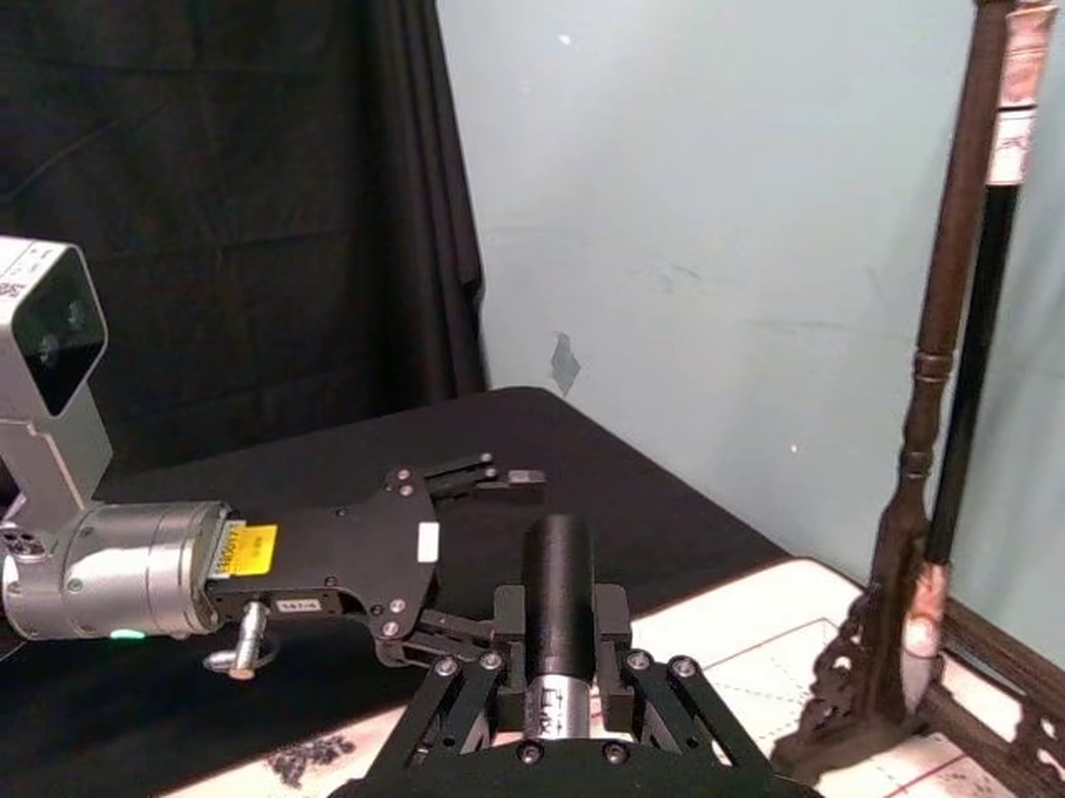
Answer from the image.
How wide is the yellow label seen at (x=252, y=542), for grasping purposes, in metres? About 0.022 m
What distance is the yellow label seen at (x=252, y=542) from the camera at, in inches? About 11.1 in
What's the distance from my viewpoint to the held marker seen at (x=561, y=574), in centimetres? About 15.2 cm
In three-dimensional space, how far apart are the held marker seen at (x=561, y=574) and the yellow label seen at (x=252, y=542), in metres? About 0.184 m
